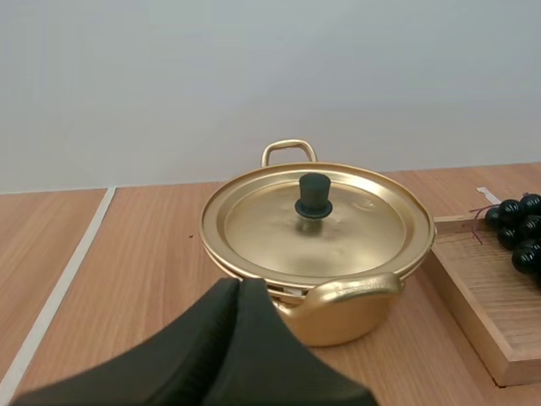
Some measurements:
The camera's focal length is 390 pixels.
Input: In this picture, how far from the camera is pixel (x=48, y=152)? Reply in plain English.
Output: The distance from the camera to pixel (x=48, y=152) is 0.456 m.
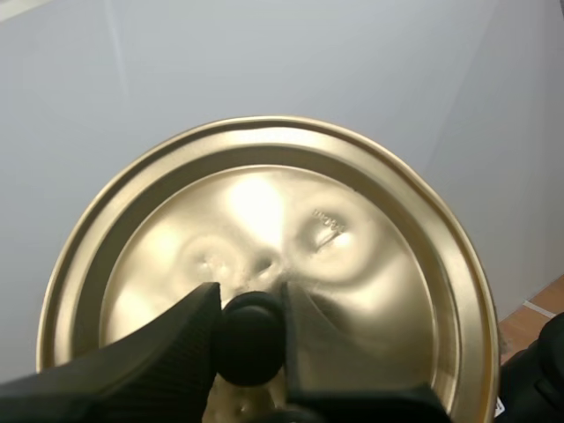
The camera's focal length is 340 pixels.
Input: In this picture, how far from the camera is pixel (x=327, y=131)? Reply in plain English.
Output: The distance from the camera to pixel (x=327, y=131) is 0.140 m.
